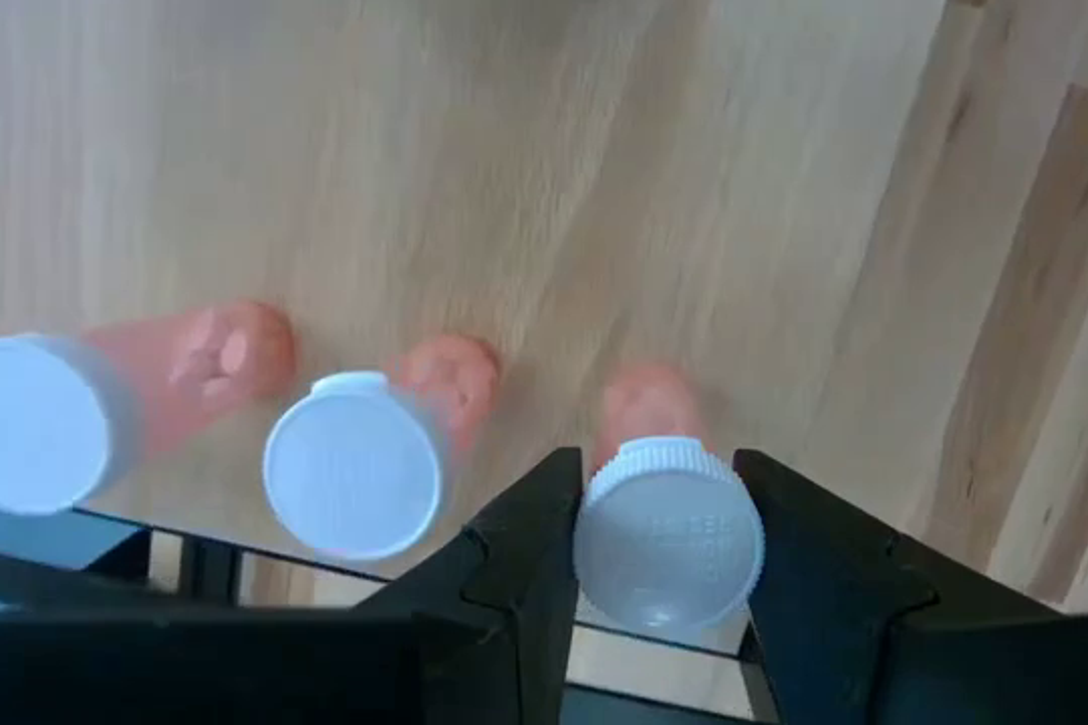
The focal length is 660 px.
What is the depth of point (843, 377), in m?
0.298
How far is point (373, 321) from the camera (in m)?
0.147
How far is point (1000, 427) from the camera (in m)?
0.302
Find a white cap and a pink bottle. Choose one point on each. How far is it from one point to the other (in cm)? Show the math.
White cap: pixel (669, 536), depth ≈ 8.5 cm
Pink bottle: pixel (83, 403), depth ≈ 9.3 cm
Difference in the image plane ≈ 8.5 cm
Depth difference = 9.3 − 8.5 = 0.8 cm
Straight-line distance = √(difference in the image plane² + depth difference²) = √(8.5² + 0.8²) = 8.5 cm
